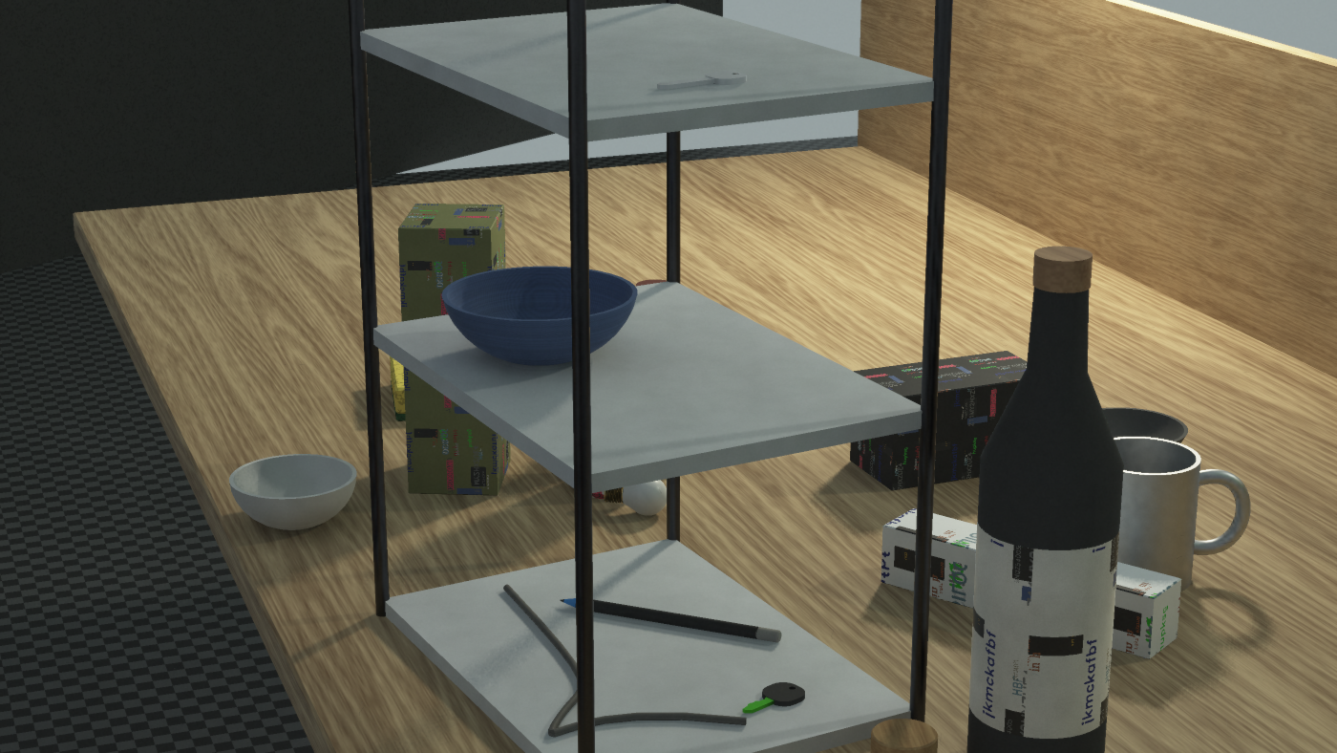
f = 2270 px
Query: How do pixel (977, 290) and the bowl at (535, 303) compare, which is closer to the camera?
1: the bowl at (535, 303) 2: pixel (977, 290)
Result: 1: the bowl at (535, 303)
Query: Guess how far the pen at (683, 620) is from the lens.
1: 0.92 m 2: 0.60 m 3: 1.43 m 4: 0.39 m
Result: 3: 1.43 m
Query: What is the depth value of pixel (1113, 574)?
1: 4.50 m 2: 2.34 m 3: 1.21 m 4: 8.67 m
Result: 3: 1.21 m
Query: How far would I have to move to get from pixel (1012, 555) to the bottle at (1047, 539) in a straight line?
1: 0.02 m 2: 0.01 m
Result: 1: 0.02 m
